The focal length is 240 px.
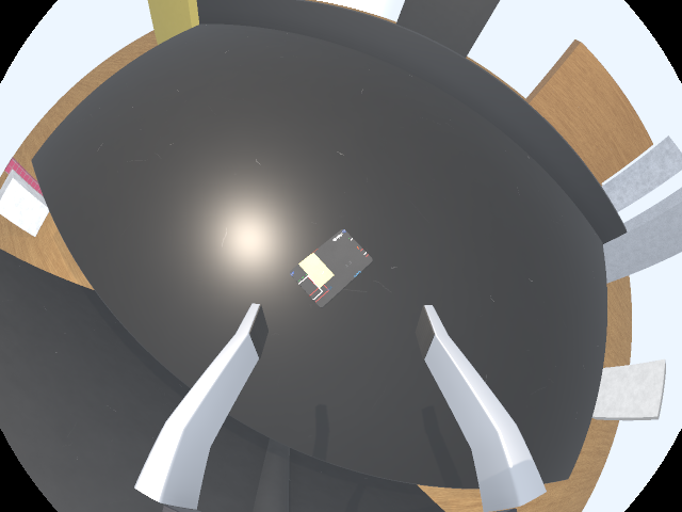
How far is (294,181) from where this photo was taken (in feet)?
0.989

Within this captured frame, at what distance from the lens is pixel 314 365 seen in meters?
0.234

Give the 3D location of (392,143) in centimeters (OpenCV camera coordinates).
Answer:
(8.7, -18.9, 36.2)

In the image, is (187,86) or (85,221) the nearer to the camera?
(85,221)

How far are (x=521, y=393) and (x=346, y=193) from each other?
41.9 centimetres

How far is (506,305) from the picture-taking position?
0.303 meters

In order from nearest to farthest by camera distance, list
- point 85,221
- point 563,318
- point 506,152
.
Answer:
point 85,221
point 563,318
point 506,152

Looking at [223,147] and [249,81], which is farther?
[249,81]

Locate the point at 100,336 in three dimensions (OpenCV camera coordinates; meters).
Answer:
(-0.817, 0.274, 0.476)

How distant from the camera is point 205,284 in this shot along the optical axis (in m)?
0.238

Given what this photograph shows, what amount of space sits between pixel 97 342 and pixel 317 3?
119.5 centimetres

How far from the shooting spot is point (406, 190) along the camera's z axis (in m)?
0.332

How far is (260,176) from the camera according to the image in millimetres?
295

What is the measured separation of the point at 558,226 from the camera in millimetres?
410

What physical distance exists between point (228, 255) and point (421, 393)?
0.921ft

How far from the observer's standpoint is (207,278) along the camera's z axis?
9.47 inches

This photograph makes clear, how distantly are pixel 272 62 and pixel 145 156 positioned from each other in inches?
13.77
